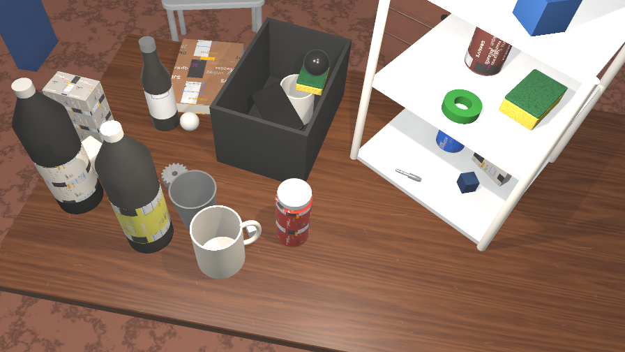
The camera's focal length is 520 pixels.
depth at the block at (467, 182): 42.8 inches.
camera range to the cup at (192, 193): 40.3 inches.
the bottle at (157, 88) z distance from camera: 42.1 inches.
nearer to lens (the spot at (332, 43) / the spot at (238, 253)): The spot at (238, 253).
